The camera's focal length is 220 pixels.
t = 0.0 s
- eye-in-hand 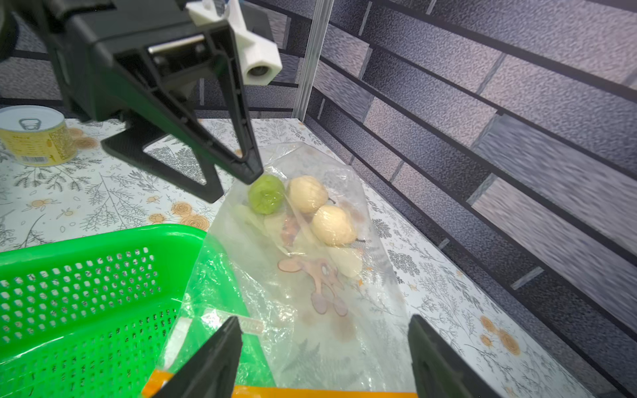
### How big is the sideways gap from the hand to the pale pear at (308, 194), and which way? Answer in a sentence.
Centering the tool tip on the pale pear at (308, 194) calls for a sideways translation of 2.9cm to the left.

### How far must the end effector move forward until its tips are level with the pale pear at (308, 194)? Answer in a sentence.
In the pointing direction, the distance still to close between the jaws and the pale pear at (308, 194) is 33.3cm.

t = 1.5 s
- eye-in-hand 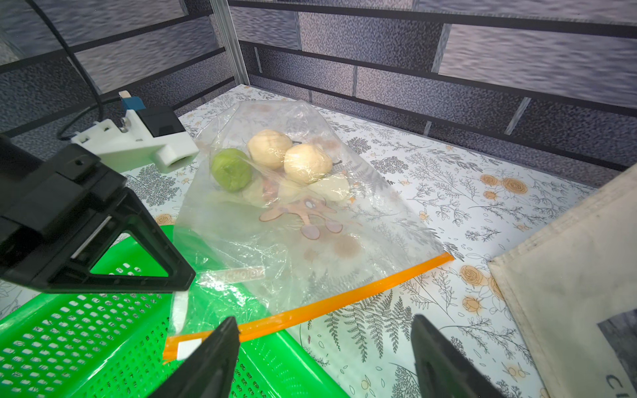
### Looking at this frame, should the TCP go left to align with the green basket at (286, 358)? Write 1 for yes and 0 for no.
1

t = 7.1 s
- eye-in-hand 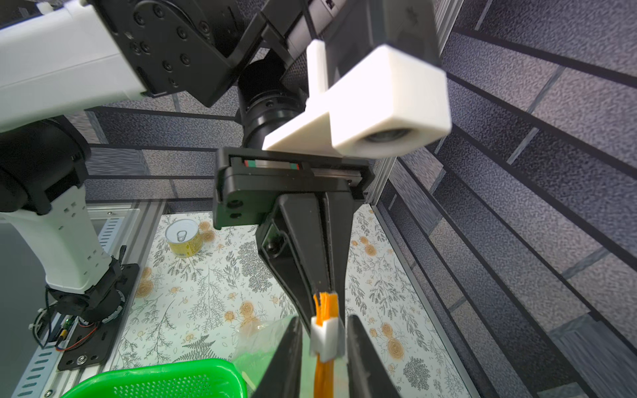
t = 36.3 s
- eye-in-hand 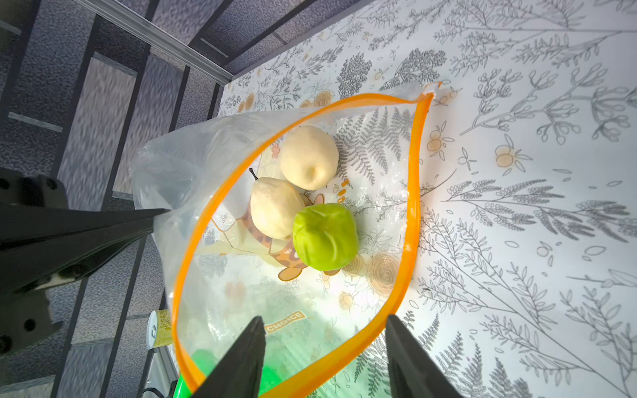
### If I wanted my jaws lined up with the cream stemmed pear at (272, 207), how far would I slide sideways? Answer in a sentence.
The TCP must translate sideways to align with the cream stemmed pear at (272, 207), by 6.1cm to the left.

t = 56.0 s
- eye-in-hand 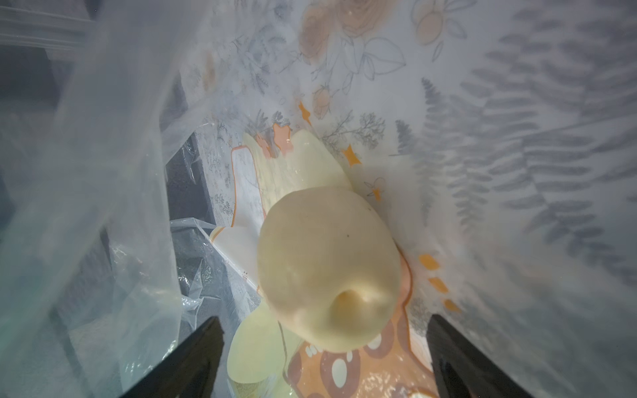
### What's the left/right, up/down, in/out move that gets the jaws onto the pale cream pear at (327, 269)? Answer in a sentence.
The fingertips will meet the pale cream pear at (327, 269) after a gripper-frame move of 0.2cm to the right, 1.6cm up and 1.5cm forward.

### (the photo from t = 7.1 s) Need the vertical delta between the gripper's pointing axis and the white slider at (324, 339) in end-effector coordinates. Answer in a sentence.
The vertical component of the white slider at (324, 339)'s offset from the gripper axis, in the wrist image, is 0.9cm down.

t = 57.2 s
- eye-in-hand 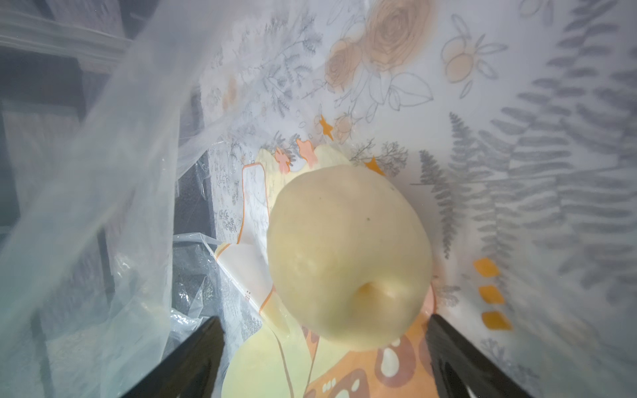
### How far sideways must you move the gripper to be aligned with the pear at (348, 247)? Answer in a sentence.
The side-to-side move that centers the gripper on the pear at (348, 247) is 1.0cm to the right.

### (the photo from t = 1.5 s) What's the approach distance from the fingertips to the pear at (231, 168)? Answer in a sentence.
The pear at (231, 168) lies ahead of the gripper tips, along the gripper axis, by 30.2cm.

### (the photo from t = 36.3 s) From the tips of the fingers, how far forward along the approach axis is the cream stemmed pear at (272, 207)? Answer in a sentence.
Along the gripper's pointing direction, the cream stemmed pear at (272, 207) lies ahead of the fingertips by 17.6cm.

